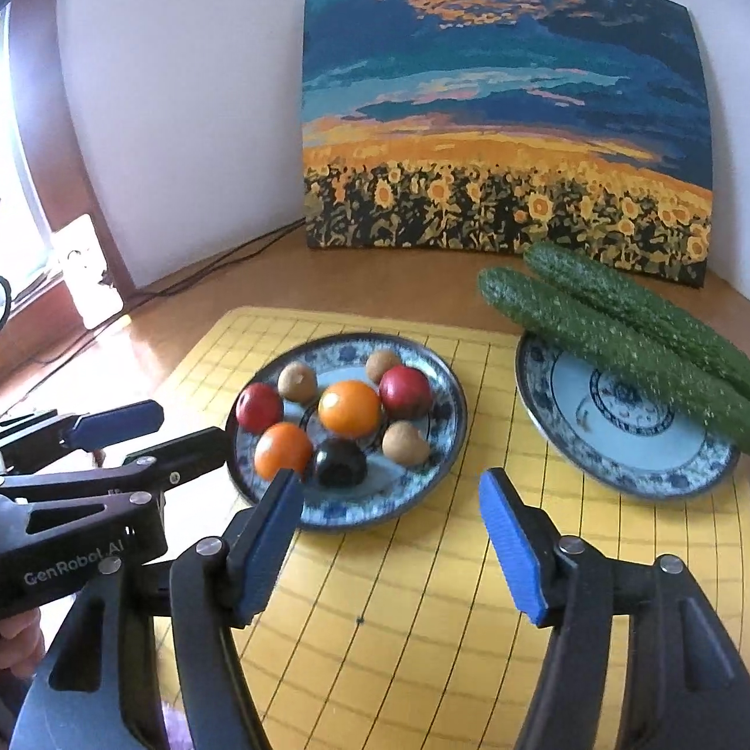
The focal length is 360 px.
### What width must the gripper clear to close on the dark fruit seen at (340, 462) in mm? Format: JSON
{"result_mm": 27}

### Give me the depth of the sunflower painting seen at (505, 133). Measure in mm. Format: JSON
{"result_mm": 299}

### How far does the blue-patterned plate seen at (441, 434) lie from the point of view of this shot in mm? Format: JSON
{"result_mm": 200}

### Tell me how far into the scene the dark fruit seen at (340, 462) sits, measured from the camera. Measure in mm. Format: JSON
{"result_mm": 174}

